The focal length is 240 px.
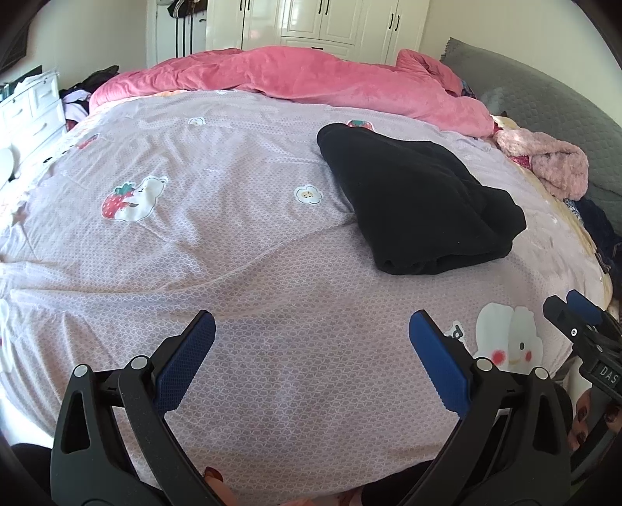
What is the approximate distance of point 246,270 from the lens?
0.598 feet

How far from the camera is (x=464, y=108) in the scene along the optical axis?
1.781 ft

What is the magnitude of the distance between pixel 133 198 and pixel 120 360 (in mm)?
190

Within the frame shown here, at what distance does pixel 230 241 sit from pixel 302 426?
0.16 metres

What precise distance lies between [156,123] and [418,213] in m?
0.46

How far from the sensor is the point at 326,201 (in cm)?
26.6

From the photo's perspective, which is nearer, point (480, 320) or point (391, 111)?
point (480, 320)

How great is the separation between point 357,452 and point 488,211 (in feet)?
0.79

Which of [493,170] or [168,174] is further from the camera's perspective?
[493,170]

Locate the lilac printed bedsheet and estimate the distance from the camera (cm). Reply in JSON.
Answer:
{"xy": [233, 233], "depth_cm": 21.0}

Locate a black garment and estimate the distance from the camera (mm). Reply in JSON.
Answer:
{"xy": [416, 198], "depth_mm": 196}

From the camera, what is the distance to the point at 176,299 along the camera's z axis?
15.0cm

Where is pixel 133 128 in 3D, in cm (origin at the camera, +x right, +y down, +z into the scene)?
(-35.0, -23.6, 33.1)

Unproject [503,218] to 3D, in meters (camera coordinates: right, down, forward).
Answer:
(0.202, -0.031, 0.190)

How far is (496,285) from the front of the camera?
0.647 feet

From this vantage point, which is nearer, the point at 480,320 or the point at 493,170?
the point at 480,320

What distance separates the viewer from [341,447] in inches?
4.16

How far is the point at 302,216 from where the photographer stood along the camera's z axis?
243 millimetres

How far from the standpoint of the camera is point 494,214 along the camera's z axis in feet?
0.63
